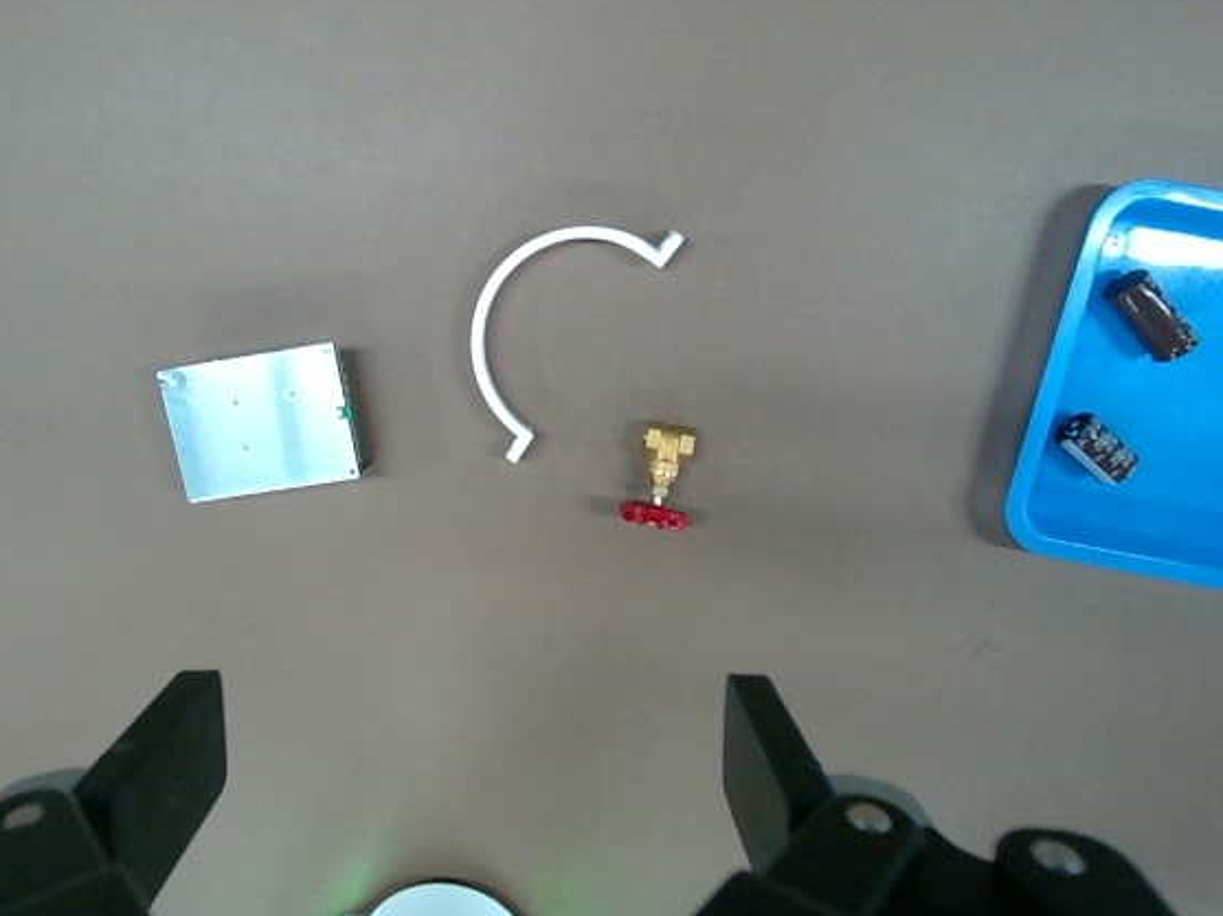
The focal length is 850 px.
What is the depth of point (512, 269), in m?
0.598
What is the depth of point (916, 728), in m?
0.659
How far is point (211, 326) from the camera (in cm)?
62.7
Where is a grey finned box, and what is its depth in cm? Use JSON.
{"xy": [260, 422], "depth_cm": 60.1}
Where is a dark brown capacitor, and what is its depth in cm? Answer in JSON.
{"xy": [1138, 295], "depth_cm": 56.8}
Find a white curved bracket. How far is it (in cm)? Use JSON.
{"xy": [655, 255], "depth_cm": 58.3}
